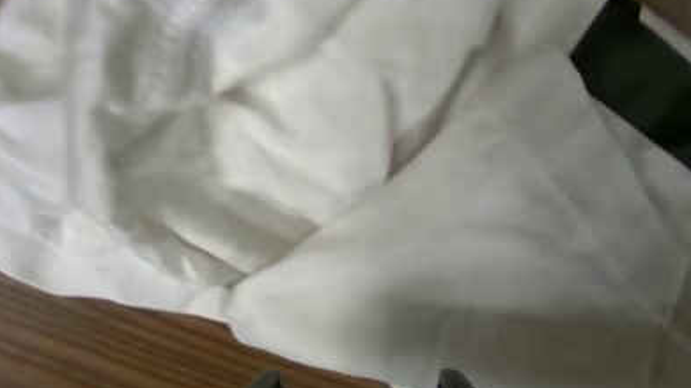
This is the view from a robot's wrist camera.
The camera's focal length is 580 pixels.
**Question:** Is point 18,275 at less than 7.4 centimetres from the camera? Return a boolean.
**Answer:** false

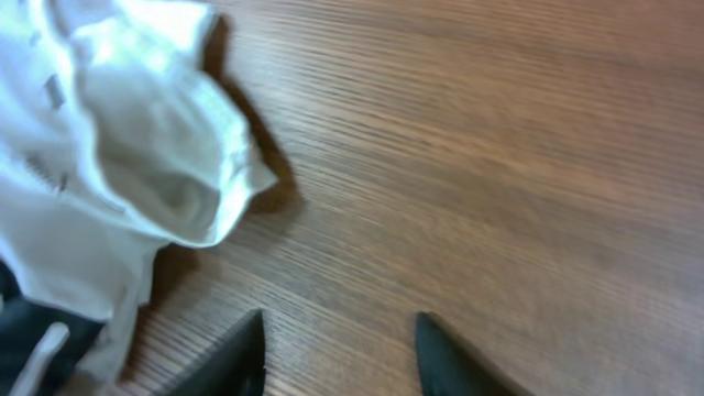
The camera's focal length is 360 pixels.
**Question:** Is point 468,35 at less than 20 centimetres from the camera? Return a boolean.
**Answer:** true

